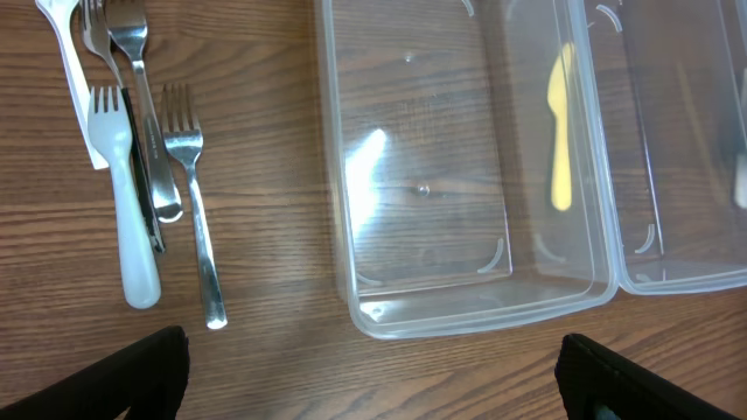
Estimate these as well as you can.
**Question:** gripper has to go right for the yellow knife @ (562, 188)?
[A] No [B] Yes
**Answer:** [B] Yes

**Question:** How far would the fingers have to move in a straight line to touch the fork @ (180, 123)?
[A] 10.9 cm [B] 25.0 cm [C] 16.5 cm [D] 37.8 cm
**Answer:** [B] 25.0 cm

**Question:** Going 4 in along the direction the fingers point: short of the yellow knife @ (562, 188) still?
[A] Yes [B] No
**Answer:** [A] Yes

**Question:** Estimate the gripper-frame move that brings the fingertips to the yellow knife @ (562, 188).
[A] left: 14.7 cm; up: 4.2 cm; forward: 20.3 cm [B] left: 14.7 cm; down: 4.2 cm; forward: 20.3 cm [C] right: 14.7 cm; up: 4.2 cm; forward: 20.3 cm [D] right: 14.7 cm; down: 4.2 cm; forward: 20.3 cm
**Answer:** [D] right: 14.7 cm; down: 4.2 cm; forward: 20.3 cm

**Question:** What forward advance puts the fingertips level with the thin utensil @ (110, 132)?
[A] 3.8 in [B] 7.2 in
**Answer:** [B] 7.2 in

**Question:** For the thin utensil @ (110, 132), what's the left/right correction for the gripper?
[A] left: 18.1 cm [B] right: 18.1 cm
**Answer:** [A] left: 18.1 cm

